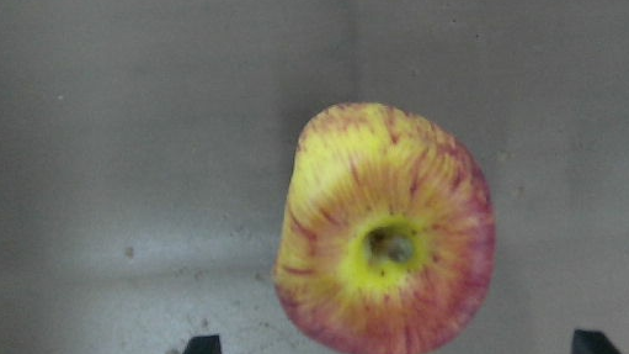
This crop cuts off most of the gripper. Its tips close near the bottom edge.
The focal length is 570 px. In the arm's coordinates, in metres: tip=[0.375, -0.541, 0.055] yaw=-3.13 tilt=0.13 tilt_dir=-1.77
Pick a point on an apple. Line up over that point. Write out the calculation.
Apple: at (385, 263)
Where the gripper would land: (393, 348)
Offset right in the image ≈ -0.003 m
Offset up in the image ≈ 0.026 m
Image right, in the arm's axes = (cos(yaw), sin(yaw)) = (cos(-3.13), sin(-3.13)) = (-1.000, -0.012)
Image up, in the arm's axes = (-sin(yaw), cos(yaw)) = (0.012, -1.000)
Move = offset right × image right + offset up × image up = -0.003 × (-1.000, -0.012) + 0.026 × (0.012, -1.000) = (0.003, -0.026) m
Target = tip + move = (0.375, -0.541) + (0.003, -0.026) = (0.378, -0.567) m
Distance to move = √(0.003² + (-0.026)²) = 0.026 m
Lined up before the move (within 0.02 m)? 0.026 ≥ 0.02, so no
